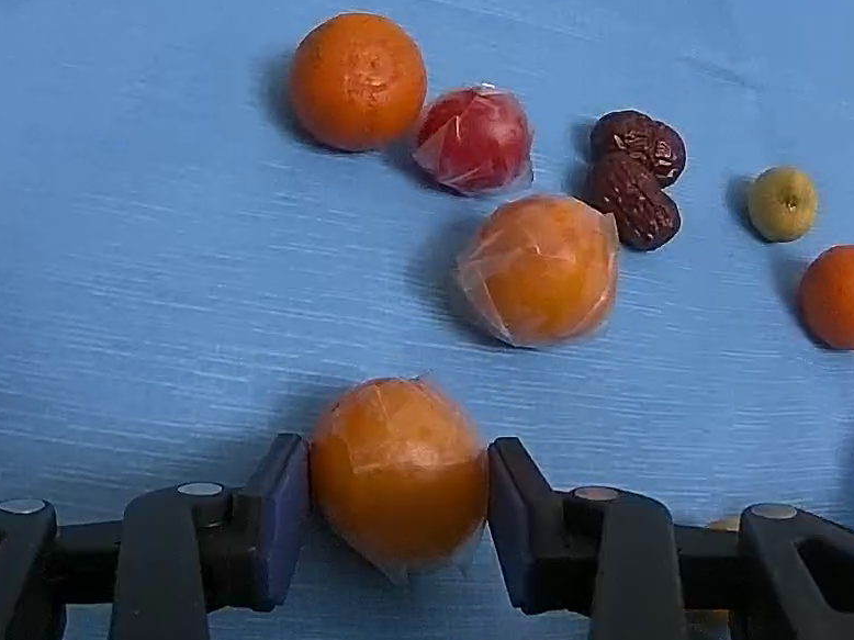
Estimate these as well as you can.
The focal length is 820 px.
<question>Which vertical line of a 3x3 composition grid lies closer to the small green fruit at (783, 205): left or right?</question>
<answer>right</answer>
<question>Sorting the image centre and the small green fruit at (783, 205) by x descending, which comes first, the object or the centre?</question>
<answer>the object</answer>
<question>If the photo is flipped horizontally, on which side of the wrapped red fruit at (475, 142) would the small orange at (852, 295) appear: right or left?</question>
<answer>left</answer>
<question>If this photo were flipped left to right, would the wrapped red fruit at (475, 142) appear to the right or left of the small orange at (852, 295)?</question>
<answer>right</answer>
